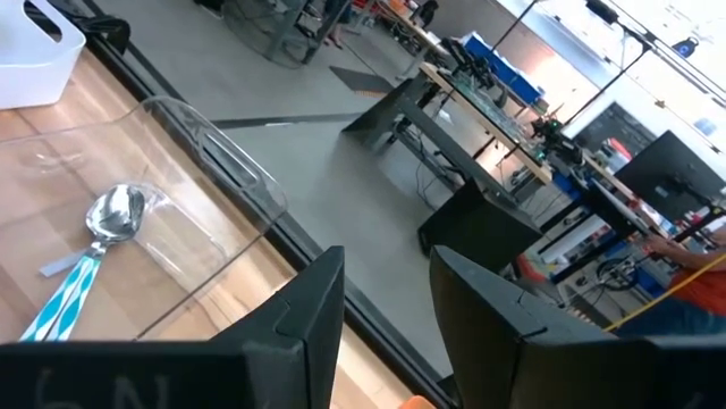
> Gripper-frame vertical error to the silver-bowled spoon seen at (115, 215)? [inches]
down: 2.9 in
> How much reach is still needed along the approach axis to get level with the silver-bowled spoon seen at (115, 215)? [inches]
8.4 in
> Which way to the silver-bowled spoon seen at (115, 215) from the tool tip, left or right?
left
